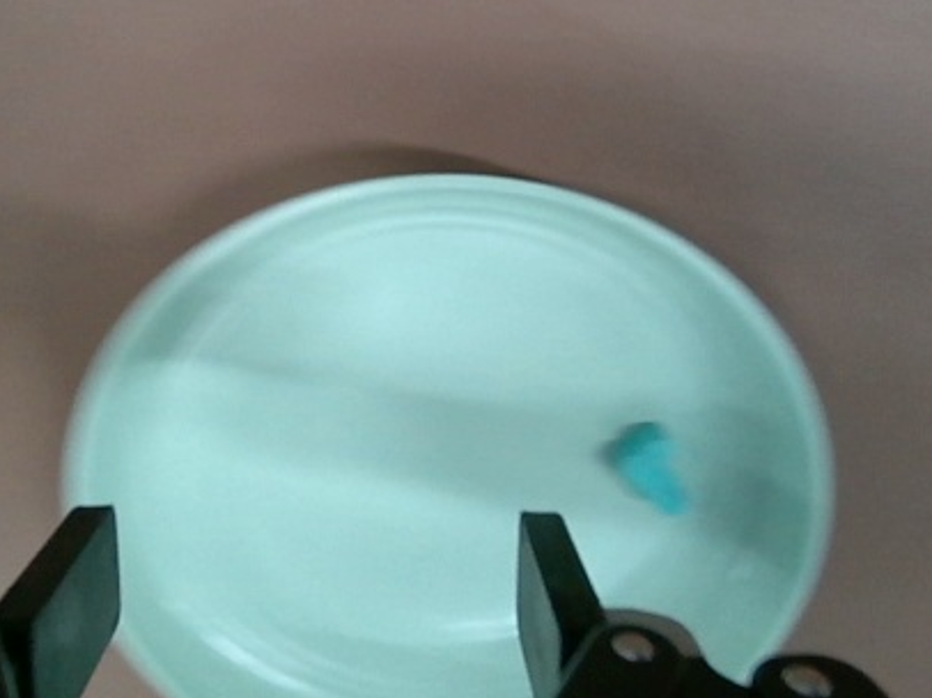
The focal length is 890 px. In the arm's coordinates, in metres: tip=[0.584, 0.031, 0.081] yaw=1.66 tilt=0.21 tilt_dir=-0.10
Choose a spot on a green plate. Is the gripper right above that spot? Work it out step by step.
Green plate: pixel (400, 384)
Going straight down, the gripper lands at: (350, 347)
Offset right in the picture ≈ 0.014 m
Offset up in the picture ≈ -0.011 m
Picture right, in the arm's axes = (cos(yaw), sin(yaw)) = (cos(1.66), sin(1.66)) = (-0.089, 0.996)
Picture up, in the arm's axes = (-sin(yaw), cos(yaw)) = (-0.996, -0.089)
Move = offset right * picture right + offset up * picture up = 0.014 * (-0.089, 0.996) + (-0.011) * (-0.996, -0.089) = (0.010, 0.015) m
Target = tip + move = (0.584, 0.031) + (0.010, 0.015) = (0.594, 0.046) m
Distance to move = sqrt(0.010^2 + 0.015^2) = 0.018 m
Lined up (within 0.02 m)? 0.018 < 0.02, so yes
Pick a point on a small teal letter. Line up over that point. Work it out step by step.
Small teal letter: pixel (650, 464)
Going straight down, the gripper lands at: (350, 347)
Offset right in the picture ≈ 0.082 m
Offset up in the picture ≈ -0.033 m
Picture right, in the arm's axes = (cos(yaw), sin(yaw)) = (cos(1.66), sin(1.66)) = (-0.089, 0.996)
Picture up, in the arm's axes = (-sin(yaw), cos(yaw)) = (-0.996, -0.089)
Move = offset right * picture right + offset up * picture up = 0.082 * (-0.089, 0.996) + (-0.033) * (-0.996, -0.089) = (0.026, 0.085) m
Target = tip + move = (0.584, 0.031) + (0.026, 0.085) = (0.610, 0.116) m
Distance to move = sqrt(0.026^2 + 0.085^2) = 0.089 m
Lined up before the move (within 0.02 m)? 0.089 >= 0.02, so no
